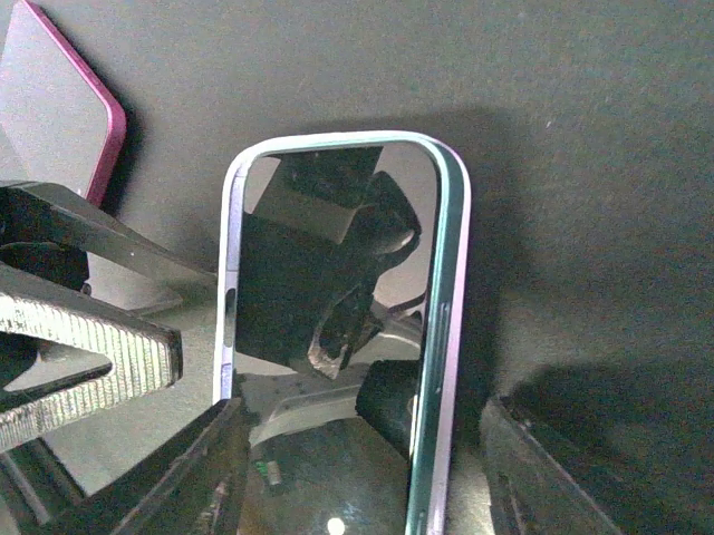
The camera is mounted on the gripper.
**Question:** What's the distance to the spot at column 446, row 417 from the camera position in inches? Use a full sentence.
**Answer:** The range from the camera to the spot at column 446, row 417 is 3.7 in.

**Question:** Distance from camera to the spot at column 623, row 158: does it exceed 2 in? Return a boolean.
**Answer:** True

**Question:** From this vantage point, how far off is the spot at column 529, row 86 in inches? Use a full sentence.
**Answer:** The camera sees the spot at column 529, row 86 at a depth of 3.7 in.

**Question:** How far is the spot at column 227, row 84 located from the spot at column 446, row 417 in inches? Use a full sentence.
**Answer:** The direct distance between the spot at column 227, row 84 and the spot at column 446, row 417 works out to 5.1 in.

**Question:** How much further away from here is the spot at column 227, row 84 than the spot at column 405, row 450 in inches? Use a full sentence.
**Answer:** Measured from the camera, the spot at column 227, row 84 sits behind the spot at column 405, row 450 by 2.2 in.

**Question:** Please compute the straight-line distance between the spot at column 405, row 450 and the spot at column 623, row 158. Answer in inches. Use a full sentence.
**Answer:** As the crow flies, the spot at column 405, row 450 to the spot at column 623, row 158 is 3.0 in.

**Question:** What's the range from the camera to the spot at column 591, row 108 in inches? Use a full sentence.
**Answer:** From where the picture was taken, the spot at column 591, row 108 is about 3.4 in away.

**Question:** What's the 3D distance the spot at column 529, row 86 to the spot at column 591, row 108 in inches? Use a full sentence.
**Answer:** The distance separating the spot at column 529, row 86 and the spot at column 591, row 108 is roughly 0.6 in.

